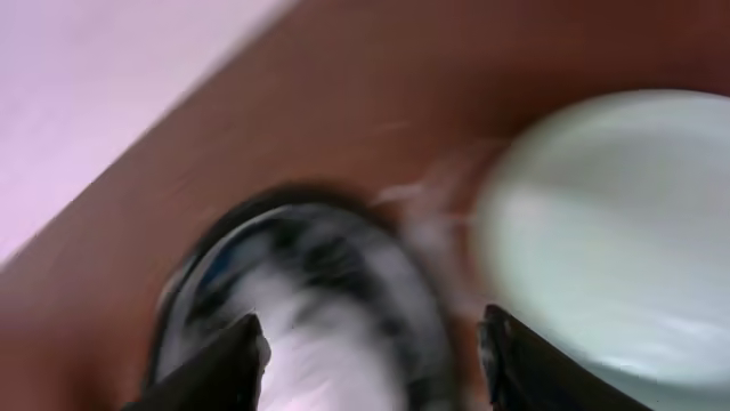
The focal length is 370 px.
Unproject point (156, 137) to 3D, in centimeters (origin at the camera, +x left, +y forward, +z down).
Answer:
(31.3, 56.2, -10.1)

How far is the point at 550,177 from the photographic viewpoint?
276mm

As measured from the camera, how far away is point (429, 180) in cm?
32.5

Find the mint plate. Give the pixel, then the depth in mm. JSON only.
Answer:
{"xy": [617, 217], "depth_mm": 248}

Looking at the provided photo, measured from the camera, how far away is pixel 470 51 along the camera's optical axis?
0.34 metres

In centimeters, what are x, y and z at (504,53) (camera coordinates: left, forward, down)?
(-12.5, 32.1, -13.2)

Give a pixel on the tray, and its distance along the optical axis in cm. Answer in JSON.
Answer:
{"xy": [228, 274], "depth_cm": 40.8}

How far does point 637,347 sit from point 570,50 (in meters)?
0.22

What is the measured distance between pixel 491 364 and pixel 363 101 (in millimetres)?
332

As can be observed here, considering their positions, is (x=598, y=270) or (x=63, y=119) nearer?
(x=598, y=270)

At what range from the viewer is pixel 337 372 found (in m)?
0.32

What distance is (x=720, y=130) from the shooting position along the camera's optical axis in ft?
0.77

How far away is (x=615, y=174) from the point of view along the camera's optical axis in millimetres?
256

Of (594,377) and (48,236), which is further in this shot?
(48,236)

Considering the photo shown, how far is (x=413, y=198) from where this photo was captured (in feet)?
1.08

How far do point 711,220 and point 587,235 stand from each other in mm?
66

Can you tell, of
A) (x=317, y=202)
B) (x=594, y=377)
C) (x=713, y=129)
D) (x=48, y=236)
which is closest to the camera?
(x=594, y=377)

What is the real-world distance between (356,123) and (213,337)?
274 millimetres

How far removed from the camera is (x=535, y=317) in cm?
25.7
